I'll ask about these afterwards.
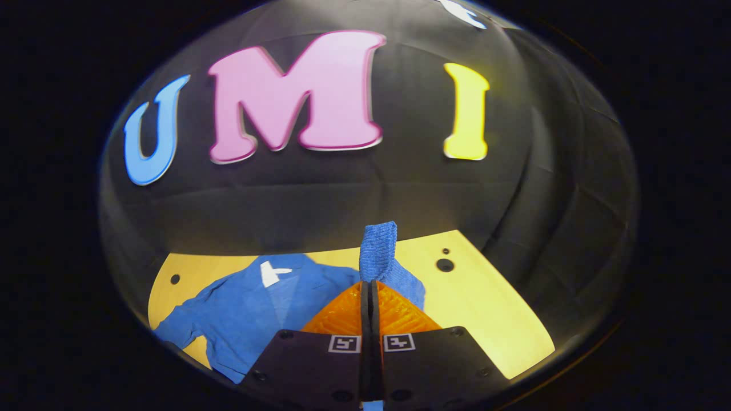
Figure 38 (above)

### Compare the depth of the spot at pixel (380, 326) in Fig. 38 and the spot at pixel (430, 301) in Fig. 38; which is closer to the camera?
The spot at pixel (380, 326) in Fig. 38

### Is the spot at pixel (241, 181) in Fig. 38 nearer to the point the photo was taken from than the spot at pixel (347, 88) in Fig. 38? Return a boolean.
False

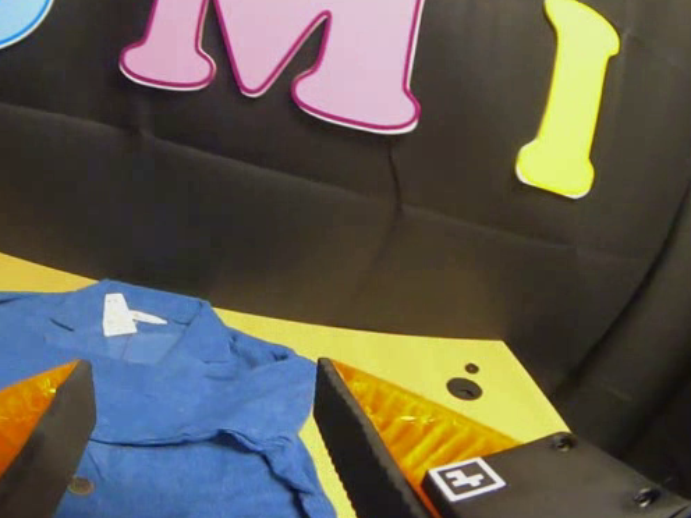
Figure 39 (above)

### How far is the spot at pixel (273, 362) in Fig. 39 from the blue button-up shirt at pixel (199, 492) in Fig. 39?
Around 21.4 cm

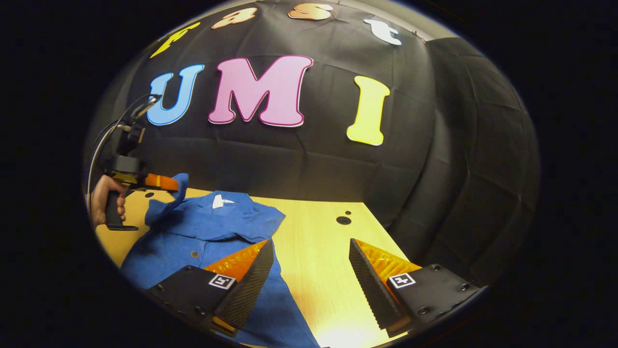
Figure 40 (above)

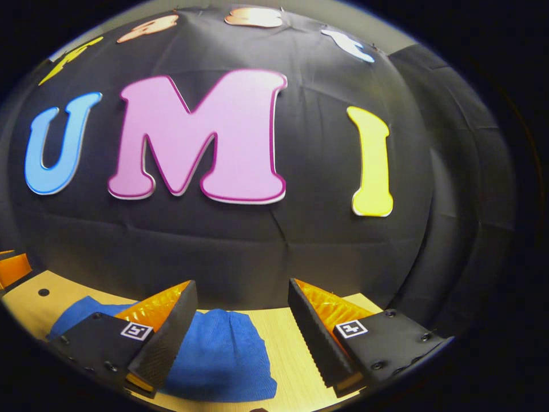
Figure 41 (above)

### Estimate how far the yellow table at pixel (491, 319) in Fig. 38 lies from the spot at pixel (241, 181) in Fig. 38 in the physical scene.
Around 67.1 cm

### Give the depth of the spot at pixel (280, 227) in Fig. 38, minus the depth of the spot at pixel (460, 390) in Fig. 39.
-15.8 cm

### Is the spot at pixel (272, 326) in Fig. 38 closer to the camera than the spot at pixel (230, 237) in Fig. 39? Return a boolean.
True

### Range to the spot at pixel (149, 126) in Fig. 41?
Around 25.1 cm

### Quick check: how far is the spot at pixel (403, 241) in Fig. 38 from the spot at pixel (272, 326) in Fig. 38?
Around 45.1 cm

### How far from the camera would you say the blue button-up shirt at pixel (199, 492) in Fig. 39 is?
Around 30.8 cm

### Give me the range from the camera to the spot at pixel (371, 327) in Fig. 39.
Around 68.3 cm

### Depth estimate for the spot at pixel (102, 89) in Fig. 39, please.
Around 43.1 cm

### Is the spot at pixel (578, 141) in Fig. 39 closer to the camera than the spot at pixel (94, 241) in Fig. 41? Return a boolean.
False

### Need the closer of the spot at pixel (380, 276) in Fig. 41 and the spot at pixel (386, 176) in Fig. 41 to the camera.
The spot at pixel (386, 176) in Fig. 41

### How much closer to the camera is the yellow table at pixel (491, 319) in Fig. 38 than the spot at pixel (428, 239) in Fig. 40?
30.6 cm

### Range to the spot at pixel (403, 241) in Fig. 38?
Around 55.7 cm

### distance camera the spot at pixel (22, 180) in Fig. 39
Around 46.6 cm

